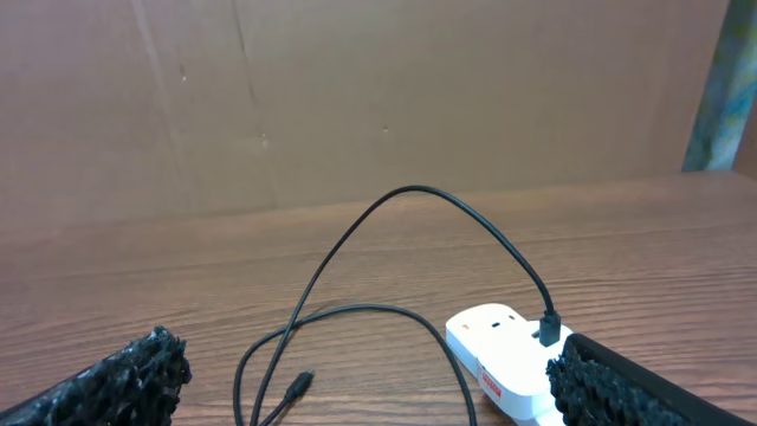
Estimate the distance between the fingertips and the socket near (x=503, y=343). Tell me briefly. The fingertips are 200 mm from the socket near (x=503, y=343).
